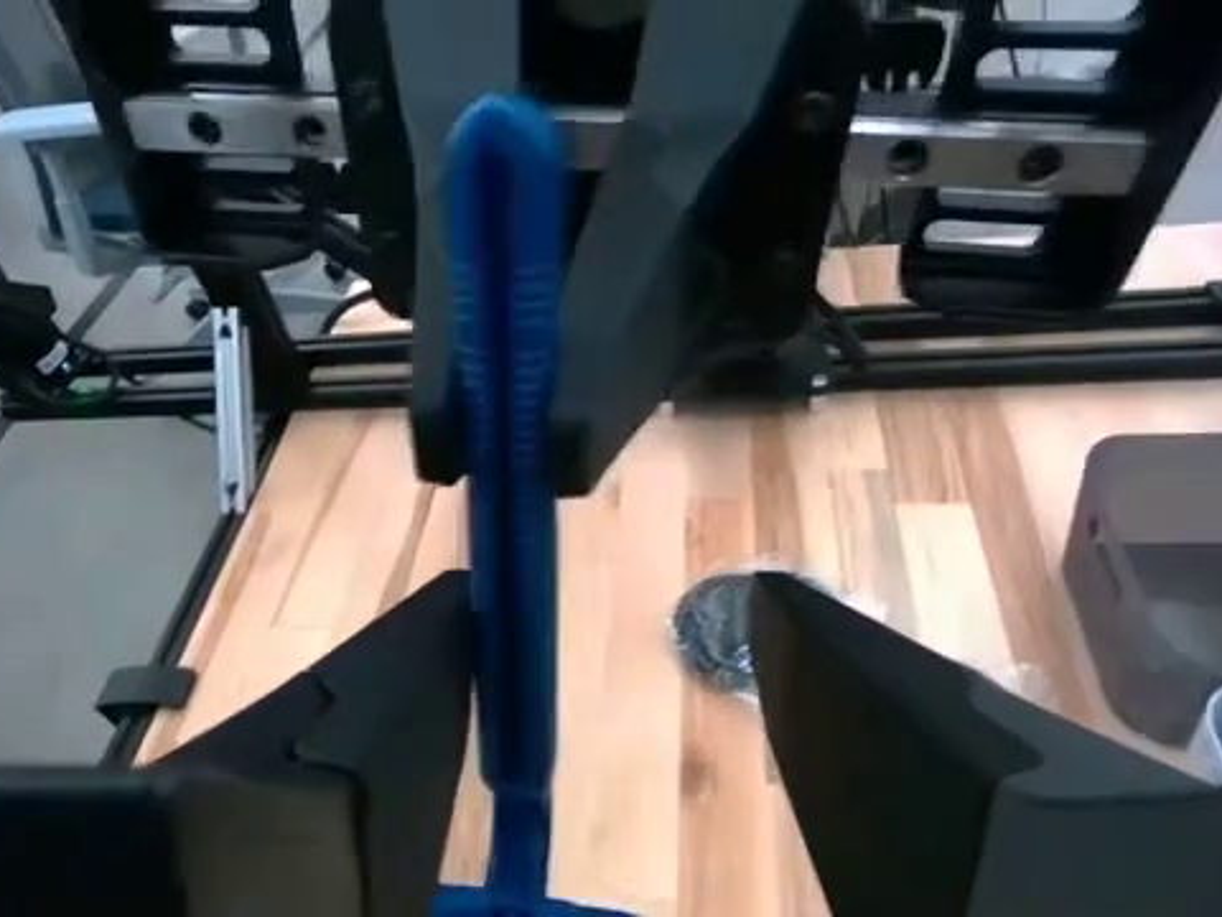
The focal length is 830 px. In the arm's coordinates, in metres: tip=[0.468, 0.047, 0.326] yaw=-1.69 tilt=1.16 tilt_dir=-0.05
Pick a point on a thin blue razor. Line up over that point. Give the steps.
Thin blue razor: pixel (502, 411)
Going straight down, the gripper lands at: (615, 604)
Error right in the image ≈ -0.008 m
Error up in the image ≈ -0.002 m
Image right, in the arm's axes = (cos(yaw), sin(yaw)) = (cos(-1.69), sin(-1.69)) = (-0.119, -0.993)
Image up, in the arm's axes = (-sin(yaw), cos(yaw)) = (0.993, -0.119)
Move = error right × image right + error up × image up = -0.008 × (-0.119, -0.993) + (-0.002) × (0.993, -0.119) = (-0.001, 0.008) m
Target = tip + move = (0.468, 0.047) + (-0.001, 0.008) = (0.467, 0.055) m
Distance to move = √((-0.001)² + 0.008²) = 0.008 m
Lined up before moving (within 0.02 m)? 0.008 < 0.02, so yes
